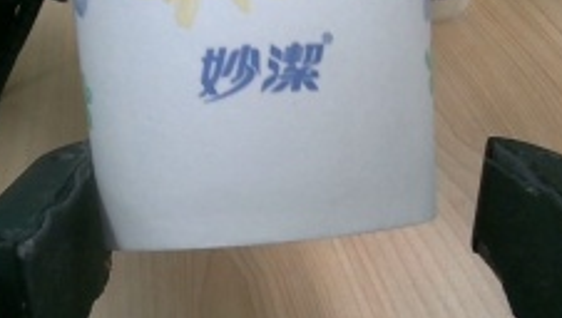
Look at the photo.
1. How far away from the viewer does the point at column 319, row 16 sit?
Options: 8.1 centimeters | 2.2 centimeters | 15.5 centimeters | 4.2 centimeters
8.1 centimeters
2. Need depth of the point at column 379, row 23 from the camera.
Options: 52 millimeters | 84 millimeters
84 millimeters
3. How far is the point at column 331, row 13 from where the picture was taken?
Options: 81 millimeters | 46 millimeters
81 millimeters
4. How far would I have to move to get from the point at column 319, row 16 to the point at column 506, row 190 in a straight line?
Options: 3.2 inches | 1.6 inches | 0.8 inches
1.6 inches
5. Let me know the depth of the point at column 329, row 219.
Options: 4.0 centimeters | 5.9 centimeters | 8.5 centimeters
8.5 centimeters
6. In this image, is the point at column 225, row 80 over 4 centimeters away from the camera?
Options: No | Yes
Yes
